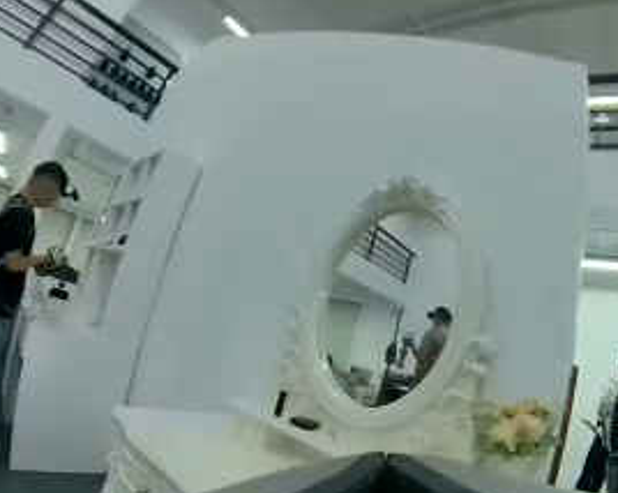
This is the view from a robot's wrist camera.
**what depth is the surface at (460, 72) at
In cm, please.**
108.3 cm

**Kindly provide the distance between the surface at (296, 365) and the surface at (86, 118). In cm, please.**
352.0 cm

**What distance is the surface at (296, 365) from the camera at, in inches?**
39.7 in

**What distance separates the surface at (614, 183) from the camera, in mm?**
1923 mm

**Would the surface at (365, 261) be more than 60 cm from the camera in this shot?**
yes

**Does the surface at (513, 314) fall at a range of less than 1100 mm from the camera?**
yes

